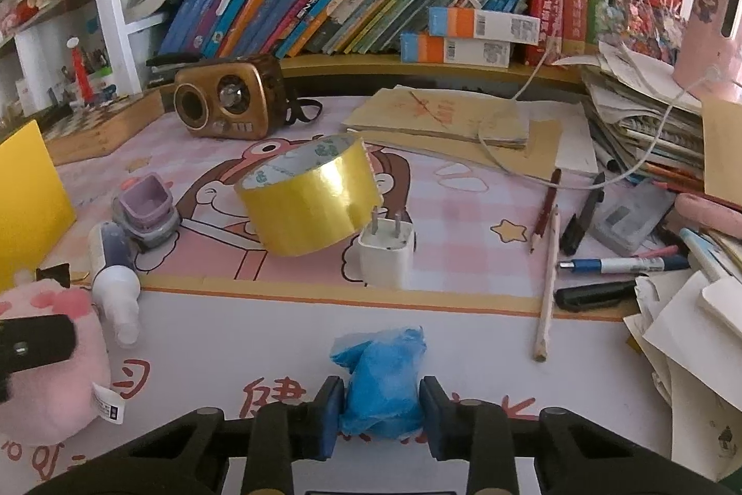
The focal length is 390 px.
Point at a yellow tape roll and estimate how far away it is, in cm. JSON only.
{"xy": [307, 199], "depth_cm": 19.1}
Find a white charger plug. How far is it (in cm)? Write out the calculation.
Pixel: (386, 255)
Edge pixels: (380, 287), (388, 218)
Apparent span = √((388 - 380)² + (287 - 218)²) = 69 px
Real span ≈ 3.8 cm
Depth = focal length × real span / apparent span = 390 × 3.8 / 69 = 21.5 cm
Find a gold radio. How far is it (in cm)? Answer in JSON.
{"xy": [229, 98], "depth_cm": 33.2}
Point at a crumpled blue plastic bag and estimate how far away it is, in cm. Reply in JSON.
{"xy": [384, 368], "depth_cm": 13.5}
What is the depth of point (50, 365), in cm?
11.9
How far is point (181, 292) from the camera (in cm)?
21.9
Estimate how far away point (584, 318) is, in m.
0.190
